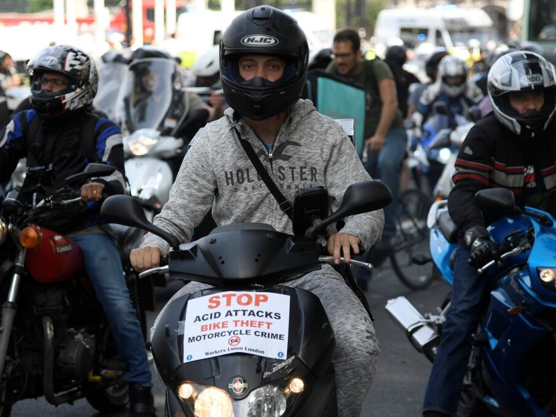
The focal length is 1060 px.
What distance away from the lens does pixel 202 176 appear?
389cm

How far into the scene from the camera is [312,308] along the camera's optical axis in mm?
3107

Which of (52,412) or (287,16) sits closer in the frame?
(287,16)

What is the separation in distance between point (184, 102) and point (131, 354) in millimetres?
4719

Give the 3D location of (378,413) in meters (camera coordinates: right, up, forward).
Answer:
(0.55, -1.12, 5.81)

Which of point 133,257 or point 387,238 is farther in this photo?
point 387,238

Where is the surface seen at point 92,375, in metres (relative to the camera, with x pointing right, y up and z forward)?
(-0.95, -0.85, 5.42)

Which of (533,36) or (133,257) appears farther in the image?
(533,36)

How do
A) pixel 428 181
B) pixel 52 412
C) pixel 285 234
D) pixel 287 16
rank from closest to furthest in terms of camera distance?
pixel 285 234
pixel 287 16
pixel 52 412
pixel 428 181

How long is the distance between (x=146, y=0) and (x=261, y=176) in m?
58.5

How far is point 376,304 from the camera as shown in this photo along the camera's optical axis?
863 centimetres

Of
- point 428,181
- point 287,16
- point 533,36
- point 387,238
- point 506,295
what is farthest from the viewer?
point 533,36

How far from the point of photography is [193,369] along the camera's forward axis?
2912mm

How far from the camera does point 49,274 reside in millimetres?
5167

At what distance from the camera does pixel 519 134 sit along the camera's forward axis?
16.6ft

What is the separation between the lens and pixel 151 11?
61325mm

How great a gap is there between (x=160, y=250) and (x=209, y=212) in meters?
0.67

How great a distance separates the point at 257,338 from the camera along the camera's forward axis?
294 centimetres

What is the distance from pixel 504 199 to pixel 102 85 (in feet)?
21.2

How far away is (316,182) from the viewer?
12.6 ft

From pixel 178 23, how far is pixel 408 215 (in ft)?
95.0

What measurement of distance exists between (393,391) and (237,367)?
138 inches

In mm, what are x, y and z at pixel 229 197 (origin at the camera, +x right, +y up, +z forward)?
(-177, 40, 3860)
